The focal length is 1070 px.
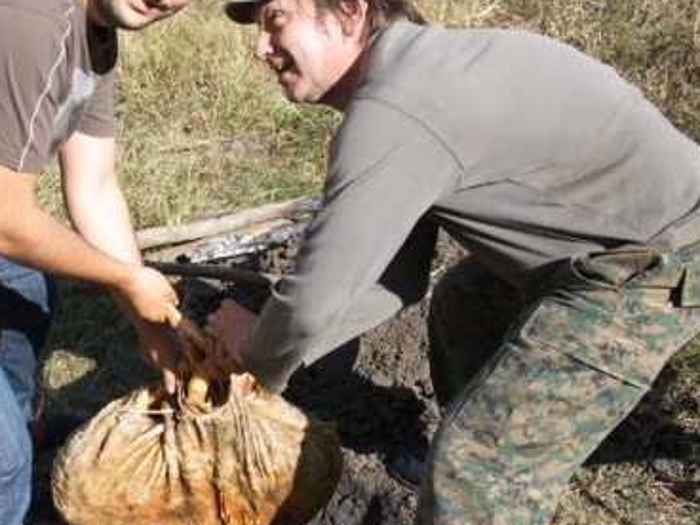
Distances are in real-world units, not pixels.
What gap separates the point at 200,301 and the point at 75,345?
55 centimetres

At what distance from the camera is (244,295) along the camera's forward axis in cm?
434

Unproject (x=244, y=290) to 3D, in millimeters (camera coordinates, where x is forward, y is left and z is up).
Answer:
(4380, 436, -114)

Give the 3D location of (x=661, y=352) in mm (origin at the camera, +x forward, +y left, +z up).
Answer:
(2509, -704, -206)

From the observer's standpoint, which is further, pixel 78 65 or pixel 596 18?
pixel 596 18

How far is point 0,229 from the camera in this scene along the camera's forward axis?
222cm

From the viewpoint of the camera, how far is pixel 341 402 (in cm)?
375

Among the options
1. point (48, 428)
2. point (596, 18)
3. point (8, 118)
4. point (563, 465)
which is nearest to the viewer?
point (8, 118)

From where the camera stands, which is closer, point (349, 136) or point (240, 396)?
point (349, 136)

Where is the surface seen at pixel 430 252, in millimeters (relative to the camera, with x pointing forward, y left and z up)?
(2826, -209, 27)

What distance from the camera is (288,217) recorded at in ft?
15.1

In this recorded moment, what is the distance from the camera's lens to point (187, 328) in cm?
284

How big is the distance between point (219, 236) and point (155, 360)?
1.65m

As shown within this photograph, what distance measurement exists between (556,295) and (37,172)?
1.20 meters

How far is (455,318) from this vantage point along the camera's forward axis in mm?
3139

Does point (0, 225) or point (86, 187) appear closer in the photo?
point (0, 225)

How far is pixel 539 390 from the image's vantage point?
7.92 feet

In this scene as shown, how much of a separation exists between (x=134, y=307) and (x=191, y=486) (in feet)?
1.84

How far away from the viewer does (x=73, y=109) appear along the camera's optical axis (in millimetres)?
2439

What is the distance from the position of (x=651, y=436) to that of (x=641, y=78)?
2.91 metres

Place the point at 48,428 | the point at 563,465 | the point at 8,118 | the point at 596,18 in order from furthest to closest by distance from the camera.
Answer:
1. the point at 596,18
2. the point at 48,428
3. the point at 563,465
4. the point at 8,118

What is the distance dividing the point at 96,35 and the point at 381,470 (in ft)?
5.57

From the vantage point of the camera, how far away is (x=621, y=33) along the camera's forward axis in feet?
20.8
